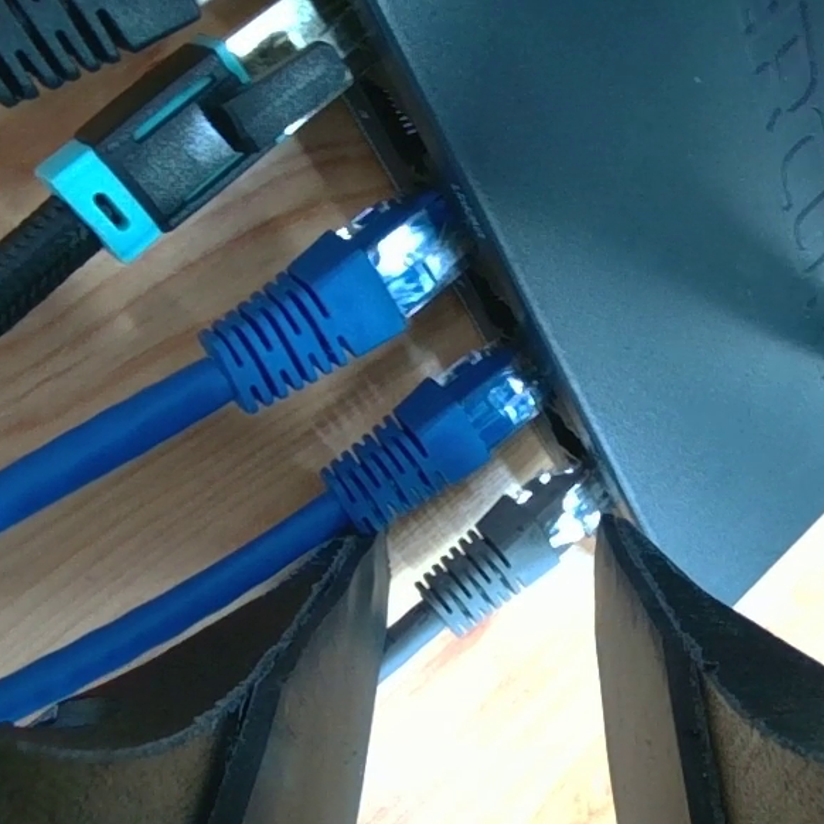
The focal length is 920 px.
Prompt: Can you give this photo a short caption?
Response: Network cables are plugged into the side of a dark box, seen from above a gripper.

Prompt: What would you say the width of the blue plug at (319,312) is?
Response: Approximately 0.6 inches.

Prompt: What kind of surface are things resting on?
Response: A light wood-grain surface

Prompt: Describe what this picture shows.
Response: Two gripper fingers reach towards a row of blue and black cables plugged into a dark device on a wooden surface.

